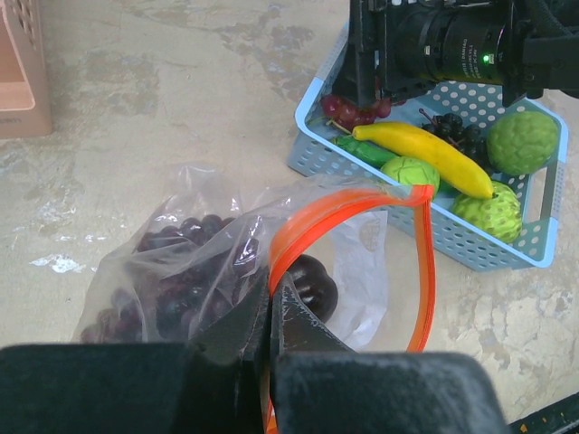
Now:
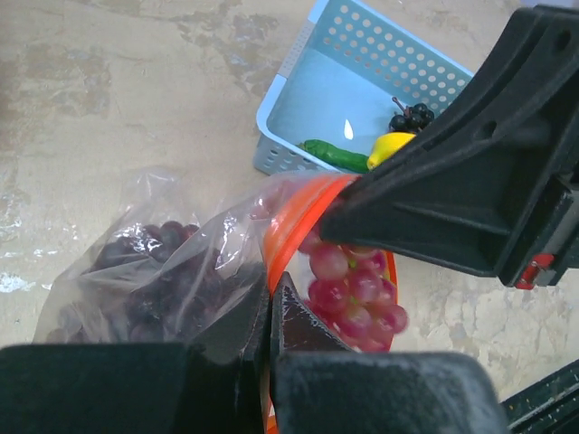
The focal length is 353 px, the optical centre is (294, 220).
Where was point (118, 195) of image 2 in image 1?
[163, 188]
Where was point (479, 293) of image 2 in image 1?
[510, 300]
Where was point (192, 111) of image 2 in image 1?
[232, 113]
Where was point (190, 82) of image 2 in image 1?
[231, 87]
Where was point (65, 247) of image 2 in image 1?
[113, 234]
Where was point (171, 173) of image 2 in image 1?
[211, 169]
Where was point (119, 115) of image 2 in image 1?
[166, 115]
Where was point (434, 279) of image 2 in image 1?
[464, 283]
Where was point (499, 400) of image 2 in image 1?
[532, 410]
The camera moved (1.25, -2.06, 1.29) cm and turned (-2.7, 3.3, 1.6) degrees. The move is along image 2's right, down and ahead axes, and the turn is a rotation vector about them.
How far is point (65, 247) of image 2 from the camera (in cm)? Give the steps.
Match in image 1: (113, 234)
Lens distortion: small
Corrected for the turn = (113, 234) rotated by (2.7, -3.3, -1.6) degrees = (87, 223)
Shift in y = 223 - 247 = -24 px
Pixels from centre = 223 - 220 = 3 px
Depth = (focal length * move down - pixels from centre * move ahead) / shift = (353 * (-2.06) - 3 * 1.29) / (-24) = (-727.18 - 3.87) / (-24) = -731.05 / (-24) = 30.5 cm
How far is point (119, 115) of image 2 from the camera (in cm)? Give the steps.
Match in image 1: (166, 115)
Lens distortion: small
Corrected for the turn = (166, 115) rotated by (2.7, -3.3, -1.6) degrees = (137, 98)
Shift in x = 137 - 119 = 18 px
Pixels from centre = 137 - 294 = -157 px
Depth = (focal length * move right - pixels from centre * move ahead) / shift = (353 * 1.25 - (-157) * 1.29) / 18 = (441.25 - (-202.53)) / 18 = 643.78 / 18 = 35.8 cm
